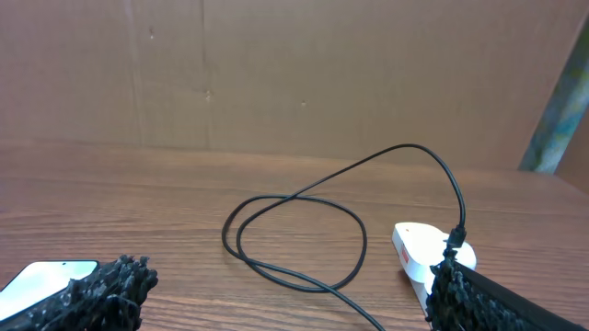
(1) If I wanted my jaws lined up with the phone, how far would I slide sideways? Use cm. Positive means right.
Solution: -25.6
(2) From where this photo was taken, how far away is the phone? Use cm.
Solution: 30.2
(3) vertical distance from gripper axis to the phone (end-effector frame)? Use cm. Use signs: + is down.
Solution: 16.2
